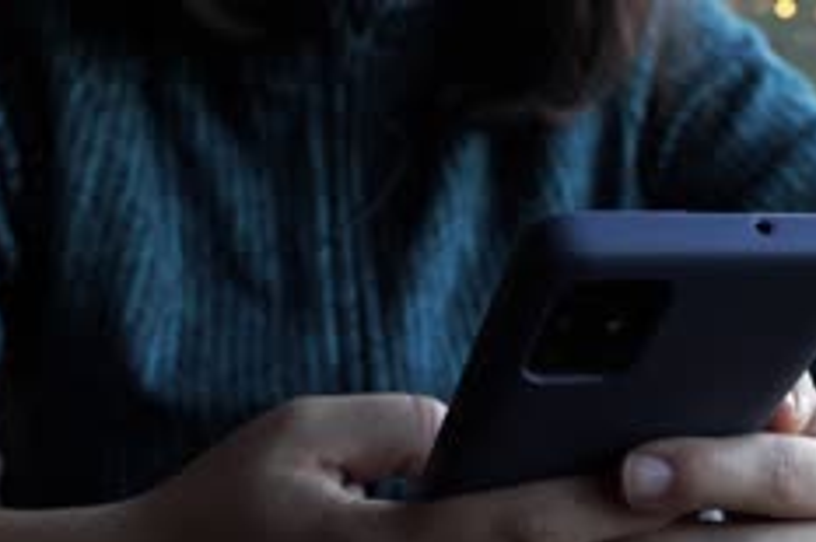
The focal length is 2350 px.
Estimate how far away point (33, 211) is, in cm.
75.8
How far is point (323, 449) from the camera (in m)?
0.558
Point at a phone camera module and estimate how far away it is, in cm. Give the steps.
Position in the image: (600, 326)
Endpoints: (530, 368), (670, 288)
Size in pixels = √((670 − 530)² + (368 − 288)²) = 161 px
Actual size ≈ 3.5 cm
Distance = focal length × actual size / size in pixels = 2350 × 3.5 / 161 = 51.1 cm
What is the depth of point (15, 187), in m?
0.748
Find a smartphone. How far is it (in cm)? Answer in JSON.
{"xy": [646, 337], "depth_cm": 51.2}
